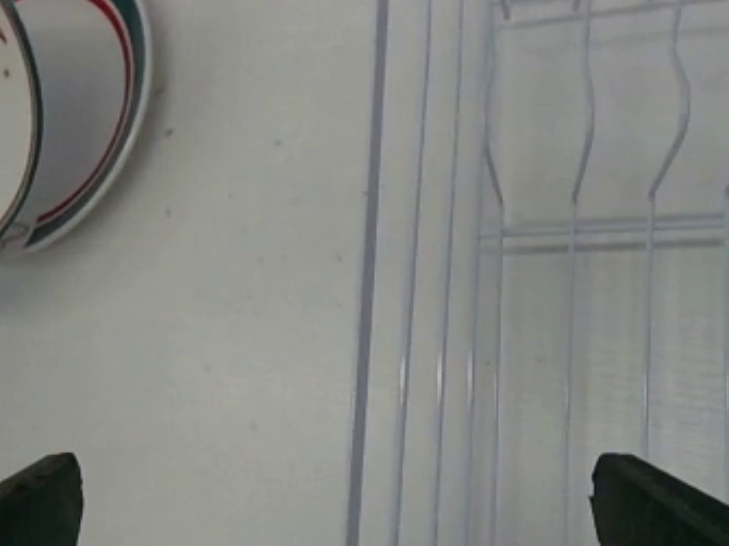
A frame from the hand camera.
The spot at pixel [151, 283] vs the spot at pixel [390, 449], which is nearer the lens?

the spot at pixel [390, 449]

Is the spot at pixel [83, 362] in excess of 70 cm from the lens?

no

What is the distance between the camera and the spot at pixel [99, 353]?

roughly 46.3 cm

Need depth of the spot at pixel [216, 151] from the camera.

roughly 46.5 cm

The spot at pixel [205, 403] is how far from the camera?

roughly 43.2 cm

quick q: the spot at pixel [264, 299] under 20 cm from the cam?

no

